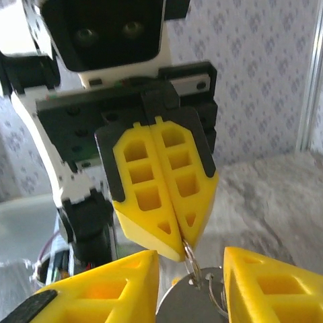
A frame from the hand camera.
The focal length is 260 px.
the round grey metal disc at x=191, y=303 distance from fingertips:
28 mm
